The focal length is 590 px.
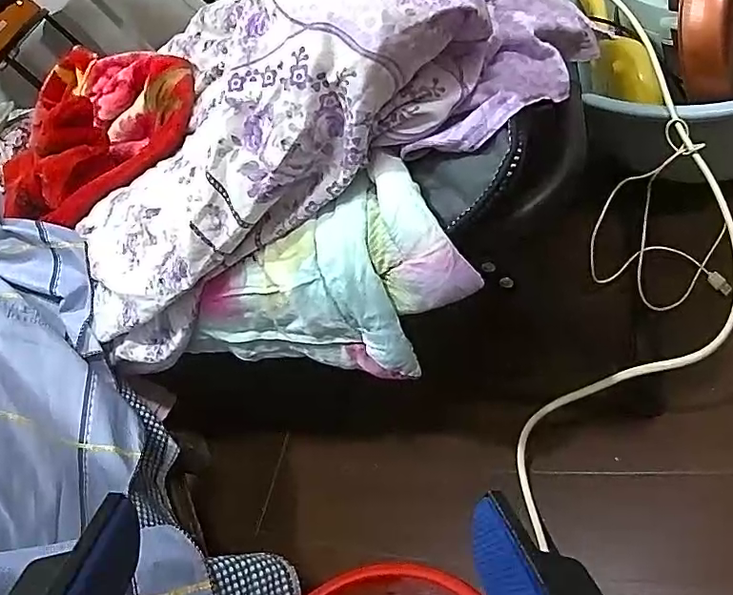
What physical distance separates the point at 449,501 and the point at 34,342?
45.3cm

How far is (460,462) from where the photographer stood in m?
0.593

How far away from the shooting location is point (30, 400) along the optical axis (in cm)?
48.3

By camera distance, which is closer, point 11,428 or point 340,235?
point 340,235

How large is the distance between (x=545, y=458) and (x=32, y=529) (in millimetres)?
466

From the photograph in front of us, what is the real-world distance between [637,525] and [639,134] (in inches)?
14.49

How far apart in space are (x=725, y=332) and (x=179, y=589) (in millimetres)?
453

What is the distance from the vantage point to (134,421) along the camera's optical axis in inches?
21.42

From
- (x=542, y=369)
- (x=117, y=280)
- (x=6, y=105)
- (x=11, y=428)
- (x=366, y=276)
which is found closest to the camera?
(x=366, y=276)

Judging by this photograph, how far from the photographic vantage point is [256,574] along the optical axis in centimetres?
41.2

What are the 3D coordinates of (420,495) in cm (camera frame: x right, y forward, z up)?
(6.0, 59.4, -20.7)

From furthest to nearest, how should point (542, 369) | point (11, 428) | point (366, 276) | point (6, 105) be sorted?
point (6, 105) > point (542, 369) > point (11, 428) > point (366, 276)

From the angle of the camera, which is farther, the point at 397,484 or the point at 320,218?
the point at 397,484

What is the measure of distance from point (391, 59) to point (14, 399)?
436 mm

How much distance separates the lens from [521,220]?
1.163 feet

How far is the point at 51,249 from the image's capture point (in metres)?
0.554

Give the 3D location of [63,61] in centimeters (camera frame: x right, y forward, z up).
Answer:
(-57.1, 96.7, 47.4)

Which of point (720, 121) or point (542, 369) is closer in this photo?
point (720, 121)

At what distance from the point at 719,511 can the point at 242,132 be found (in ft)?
1.582

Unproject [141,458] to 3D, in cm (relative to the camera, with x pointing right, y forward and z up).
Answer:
(-22.1, 53.5, -15.7)

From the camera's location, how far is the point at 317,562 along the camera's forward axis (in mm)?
608

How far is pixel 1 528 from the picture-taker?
0.346 meters

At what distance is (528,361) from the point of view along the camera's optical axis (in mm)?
619
